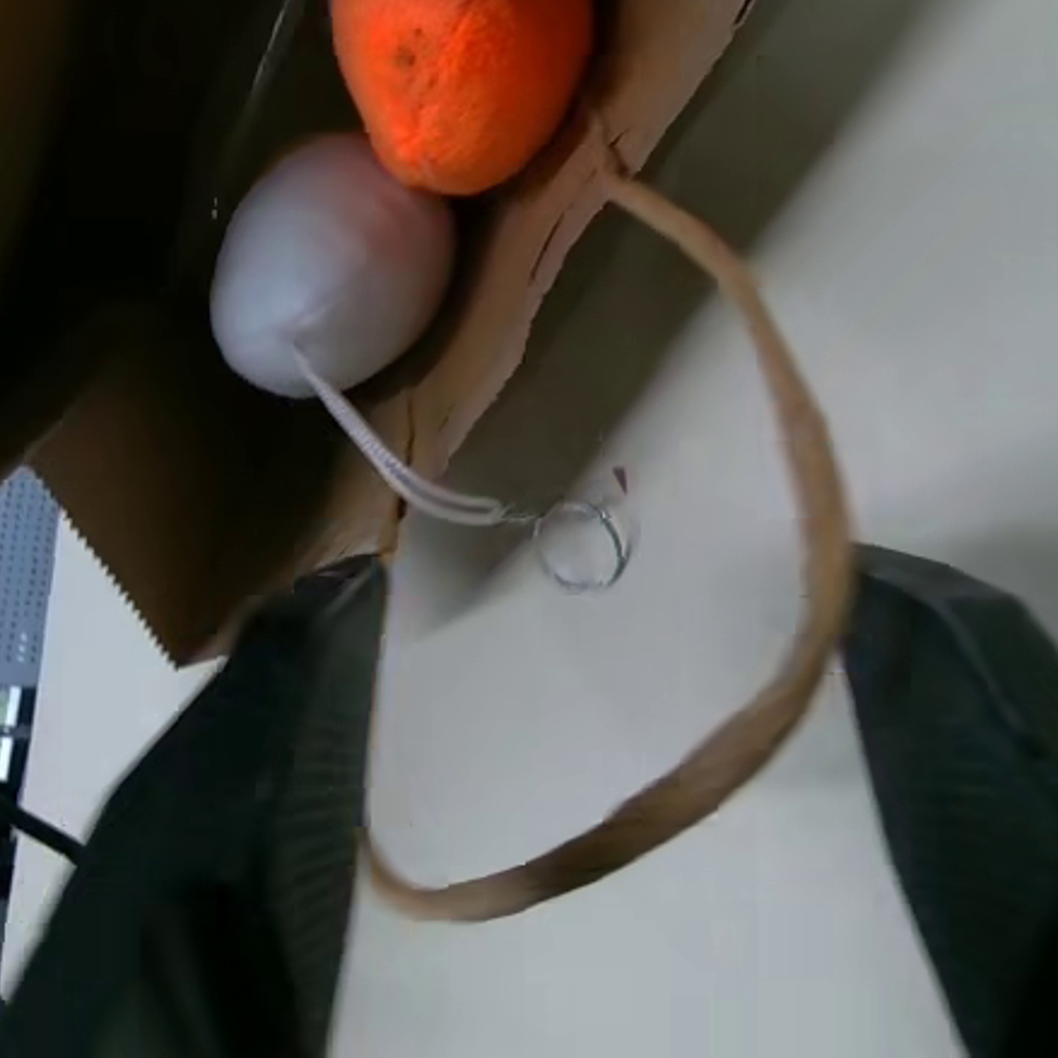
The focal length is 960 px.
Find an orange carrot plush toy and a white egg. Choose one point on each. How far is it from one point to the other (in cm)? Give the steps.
Orange carrot plush toy: pixel (463, 20), depth: about 14.6 cm
White egg: pixel (336, 251), depth: about 17.1 cm
Difference in the image plane: about 3.9 cm
Depth difference = 17.1 - 14.6 = 2.5 cm
Straight-line distance = sqrt(difference in the image plane^2 + depth difference^2) = sqrt(3.9^2 + 2.5^2) = 4.6 cm
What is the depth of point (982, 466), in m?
0.12
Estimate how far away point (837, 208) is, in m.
0.15
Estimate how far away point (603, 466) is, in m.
0.18
